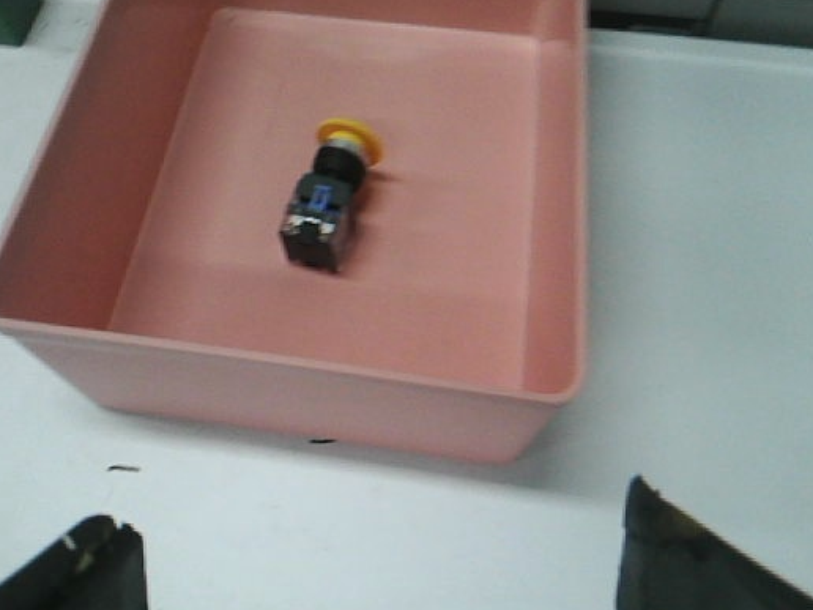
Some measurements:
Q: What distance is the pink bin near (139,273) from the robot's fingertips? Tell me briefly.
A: Close to 33.9 cm.
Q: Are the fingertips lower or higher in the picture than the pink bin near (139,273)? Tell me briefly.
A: The fingertips are lower in the picture.
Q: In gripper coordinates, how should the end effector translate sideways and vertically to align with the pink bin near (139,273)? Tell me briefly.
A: Shift 12.6 cm to the left and 3.7 cm down.
